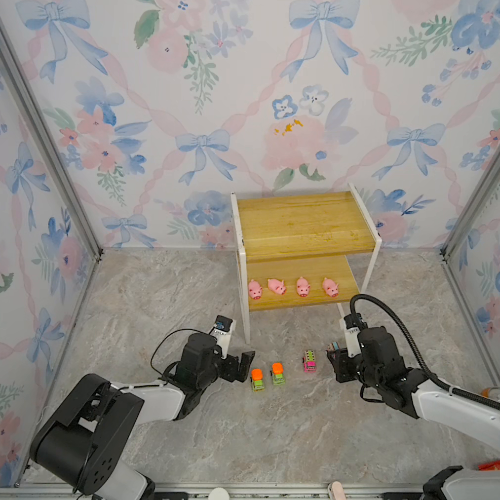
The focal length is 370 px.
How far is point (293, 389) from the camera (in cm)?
92.8
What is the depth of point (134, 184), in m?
1.07
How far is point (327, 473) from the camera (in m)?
0.81
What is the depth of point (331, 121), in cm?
92.9
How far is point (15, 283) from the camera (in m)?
0.84
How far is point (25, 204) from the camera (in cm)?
89.2
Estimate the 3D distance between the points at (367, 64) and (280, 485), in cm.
95.5
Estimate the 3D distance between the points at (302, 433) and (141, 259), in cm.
72.9
